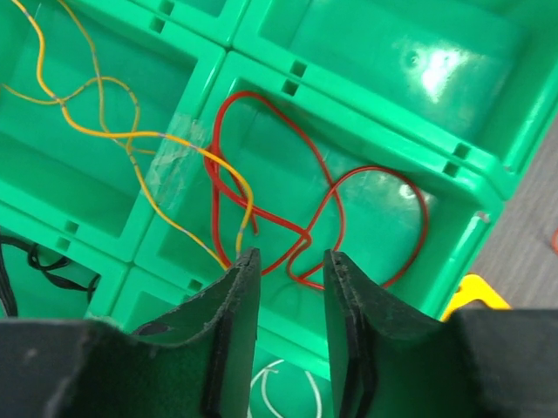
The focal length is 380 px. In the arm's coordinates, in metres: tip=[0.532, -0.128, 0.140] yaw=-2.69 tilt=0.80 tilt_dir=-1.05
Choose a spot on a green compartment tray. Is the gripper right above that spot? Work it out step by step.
Green compartment tray: pixel (454, 69)
Going straight down, the gripper lands at: (309, 224)
Gap right in the image ≈ 0.097 m
Gap up in the image ≈ 0.105 m
Image right, in the arm's axes = (cos(yaw), sin(yaw)) = (cos(-2.69), sin(-2.69)) = (-0.900, -0.436)
Image up, in the arm's axes = (-sin(yaw), cos(yaw)) = (0.436, -0.900)
Move = gap right · image right + gap up · image up = 0.097 · (-0.900, -0.436) + 0.105 · (0.436, -0.900) = (-0.042, -0.137) m
Target = tip + move = (0.532, -0.128) + (-0.042, -0.137) = (0.490, -0.265) m
Length of the move = √((-0.042)² + (-0.137)²) = 0.143 m
Lined up (within 0.02 m)? 0.143 ≥ 0.02, so no
